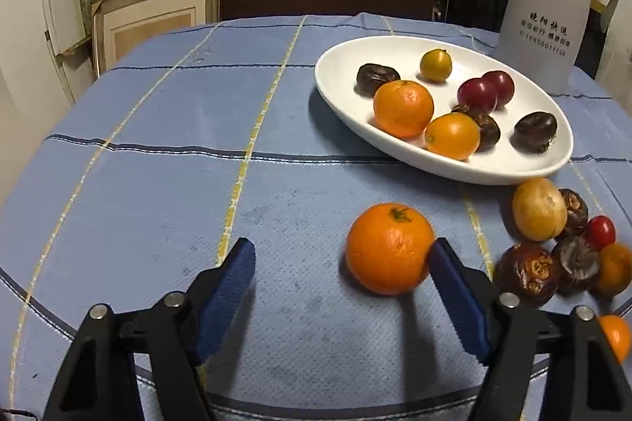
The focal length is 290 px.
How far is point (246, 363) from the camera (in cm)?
10.7
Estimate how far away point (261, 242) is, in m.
0.156
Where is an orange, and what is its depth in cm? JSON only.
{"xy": [390, 240], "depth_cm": 12.0}
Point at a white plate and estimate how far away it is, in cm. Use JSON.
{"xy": [488, 171], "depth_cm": 15.4}
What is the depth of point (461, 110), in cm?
21.8
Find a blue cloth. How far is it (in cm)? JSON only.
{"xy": [323, 372], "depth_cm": 10.8}
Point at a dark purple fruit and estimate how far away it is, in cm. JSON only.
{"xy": [527, 271], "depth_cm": 12.4}
